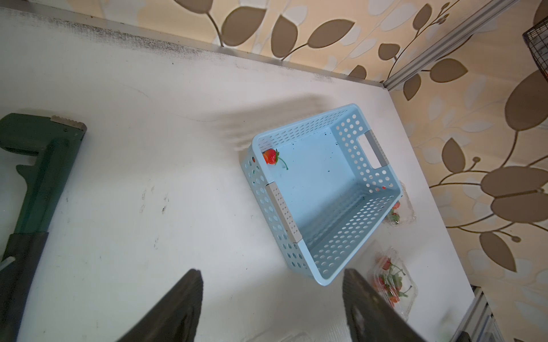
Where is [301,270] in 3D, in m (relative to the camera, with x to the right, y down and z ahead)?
(0.041, 0.137, 0.278)

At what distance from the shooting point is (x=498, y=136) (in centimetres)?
55.1

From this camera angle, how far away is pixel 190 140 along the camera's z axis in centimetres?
30.0

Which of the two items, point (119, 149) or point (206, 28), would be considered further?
point (206, 28)

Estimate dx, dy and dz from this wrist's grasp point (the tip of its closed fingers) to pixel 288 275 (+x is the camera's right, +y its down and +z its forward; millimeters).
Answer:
(25, 111, 216)

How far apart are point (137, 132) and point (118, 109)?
0.037m

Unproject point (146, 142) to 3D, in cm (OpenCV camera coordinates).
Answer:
(-17.9, -3.7, 26.9)

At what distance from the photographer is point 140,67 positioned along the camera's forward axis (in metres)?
0.297

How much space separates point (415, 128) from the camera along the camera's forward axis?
0.716m

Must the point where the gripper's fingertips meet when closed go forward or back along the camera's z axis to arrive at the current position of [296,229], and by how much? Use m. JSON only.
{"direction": "forward", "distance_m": 0.153}

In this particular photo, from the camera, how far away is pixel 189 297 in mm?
80

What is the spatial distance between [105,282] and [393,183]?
49.1 centimetres

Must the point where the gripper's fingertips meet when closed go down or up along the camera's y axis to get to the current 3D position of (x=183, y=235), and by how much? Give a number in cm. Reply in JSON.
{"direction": "down", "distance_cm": 3.3}

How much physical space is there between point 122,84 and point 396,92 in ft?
2.860

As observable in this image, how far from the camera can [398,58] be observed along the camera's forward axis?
2.094 ft

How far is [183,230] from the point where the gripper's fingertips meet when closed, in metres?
0.205

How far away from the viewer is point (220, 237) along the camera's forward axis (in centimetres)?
27.8

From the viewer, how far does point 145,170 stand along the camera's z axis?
25.8 cm

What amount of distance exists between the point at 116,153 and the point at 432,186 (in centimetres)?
90.2

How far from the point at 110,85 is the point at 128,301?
265mm

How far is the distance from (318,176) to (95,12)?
0.457 meters

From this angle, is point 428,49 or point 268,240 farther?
point 428,49

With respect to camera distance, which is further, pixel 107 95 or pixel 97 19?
pixel 97 19

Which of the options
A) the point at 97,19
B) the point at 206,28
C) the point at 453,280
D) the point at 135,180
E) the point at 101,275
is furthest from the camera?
the point at 453,280

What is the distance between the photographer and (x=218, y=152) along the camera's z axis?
317mm

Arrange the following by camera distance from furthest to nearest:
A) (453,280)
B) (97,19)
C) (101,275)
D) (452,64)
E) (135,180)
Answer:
(452,64)
(453,280)
(97,19)
(135,180)
(101,275)

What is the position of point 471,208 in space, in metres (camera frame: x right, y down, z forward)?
(0.639, 0.117, 0.614)
